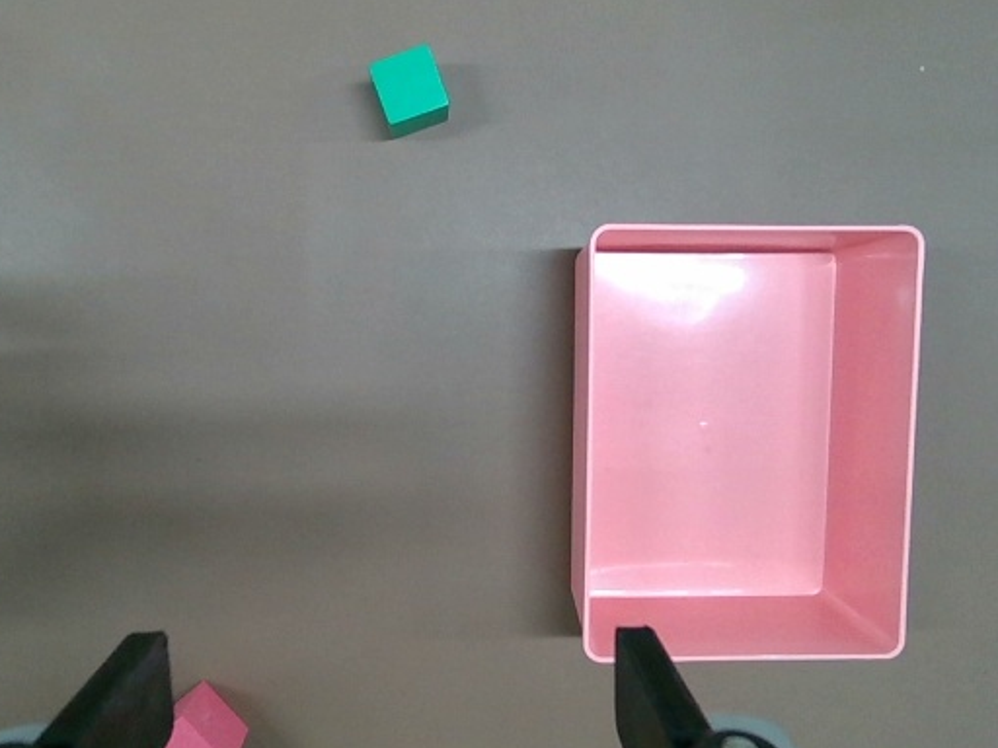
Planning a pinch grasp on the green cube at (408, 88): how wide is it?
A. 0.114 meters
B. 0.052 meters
B. 0.052 meters
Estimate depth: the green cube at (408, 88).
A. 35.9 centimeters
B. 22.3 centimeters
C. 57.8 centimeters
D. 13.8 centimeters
C. 57.8 centimeters
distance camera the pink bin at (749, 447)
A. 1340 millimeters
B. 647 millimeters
B. 647 millimeters
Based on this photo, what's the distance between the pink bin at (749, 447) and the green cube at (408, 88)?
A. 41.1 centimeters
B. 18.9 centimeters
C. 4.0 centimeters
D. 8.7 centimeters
A. 41.1 centimeters
